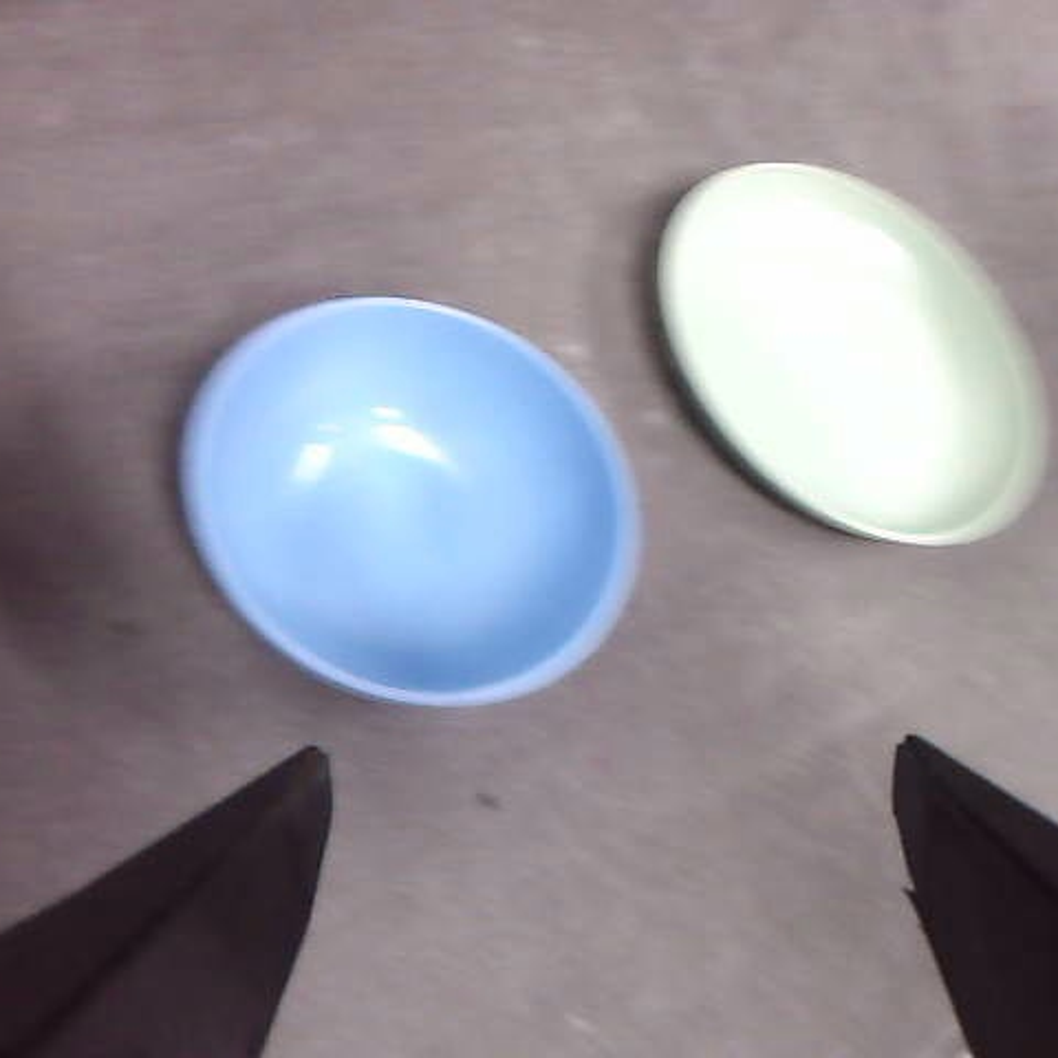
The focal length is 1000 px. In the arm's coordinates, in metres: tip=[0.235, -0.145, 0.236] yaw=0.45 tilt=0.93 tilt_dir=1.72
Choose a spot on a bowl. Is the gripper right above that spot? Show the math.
Bowl: pixel (411, 501)
Where the gripper would land: (360, 965)
Error right in the picture ≈ -0.002 m
Error up in the picture ≈ 0.151 m
Picture right, in the arm's axes = (cos(yaw), sin(yaw)) = (cos(0.45), sin(0.45)) = (0.900, 0.435)
Picture up, in the arm's axes = (-sin(yaw), cos(yaw)) = (-0.435, 0.900)
Move = error right · picture right + error up · picture up = -0.002 · (0.900, 0.435) + 0.151 · (-0.435, 0.900) = (-0.067, 0.135) m
Target = tip + move = (0.235, -0.145) + (-0.067, 0.135) = (0.168, -0.010) m
Length of the move = √((-0.067)² + 0.135²) = 0.151 m
Lined up (within 0.02 m)? 0.151 ≥ 0.02, so no
